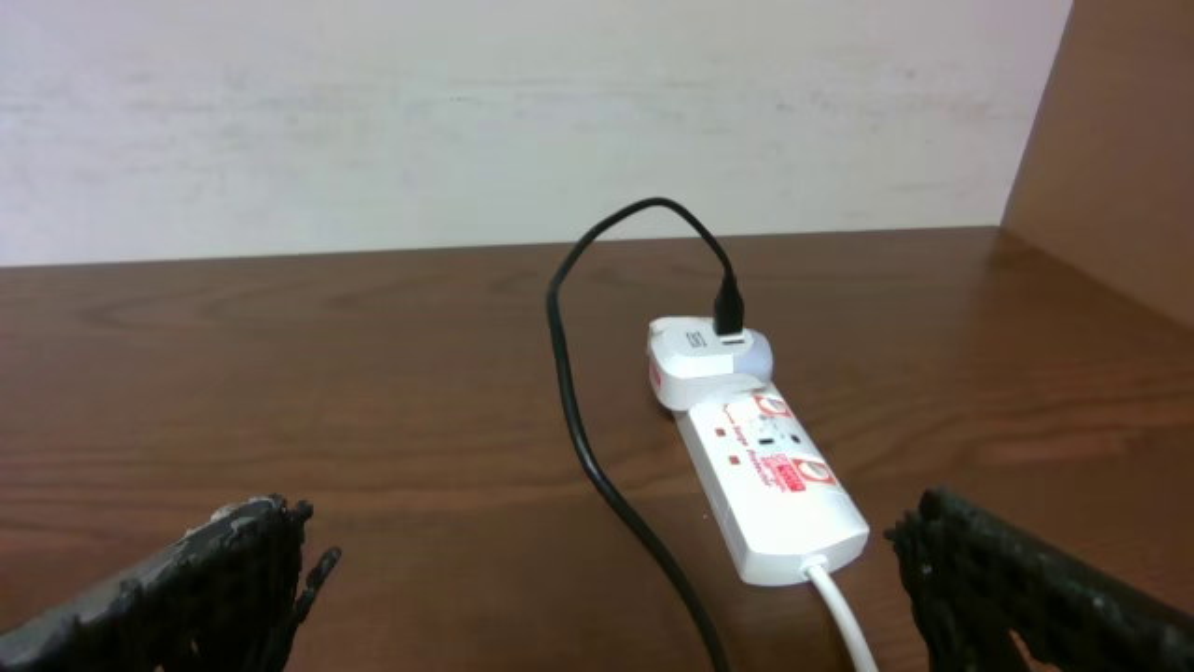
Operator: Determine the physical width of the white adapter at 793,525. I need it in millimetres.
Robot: The white adapter at 793,525: about 62 mm.
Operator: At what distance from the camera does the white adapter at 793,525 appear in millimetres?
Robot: About 273 mm from the camera.
